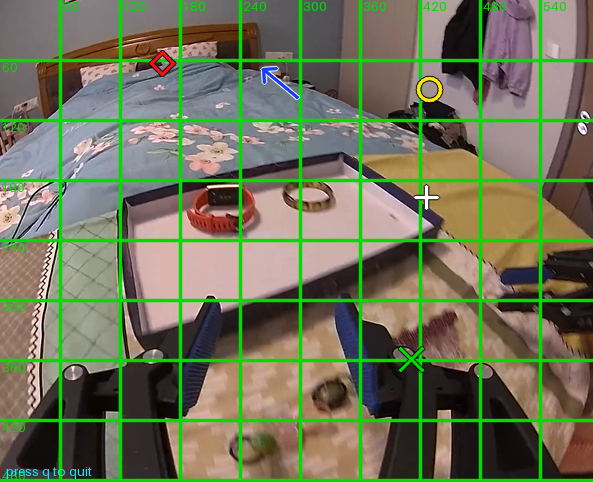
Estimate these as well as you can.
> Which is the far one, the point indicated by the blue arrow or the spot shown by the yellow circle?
point indicated by the blue arrow
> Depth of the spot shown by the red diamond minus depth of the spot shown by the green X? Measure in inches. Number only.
58.5
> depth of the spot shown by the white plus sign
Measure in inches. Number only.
14.4
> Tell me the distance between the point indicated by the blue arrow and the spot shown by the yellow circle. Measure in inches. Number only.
53.9
